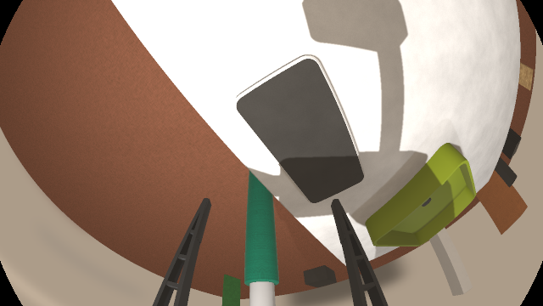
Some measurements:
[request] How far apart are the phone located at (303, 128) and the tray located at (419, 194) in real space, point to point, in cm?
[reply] 19.0 cm
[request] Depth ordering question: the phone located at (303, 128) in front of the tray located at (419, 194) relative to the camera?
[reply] yes
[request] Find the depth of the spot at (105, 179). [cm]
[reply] 114.5 cm
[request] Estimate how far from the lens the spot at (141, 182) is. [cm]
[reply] 116.6 cm
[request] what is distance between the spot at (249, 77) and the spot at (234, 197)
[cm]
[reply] 124.5 cm
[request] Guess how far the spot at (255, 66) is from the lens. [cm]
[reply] 11.7 cm
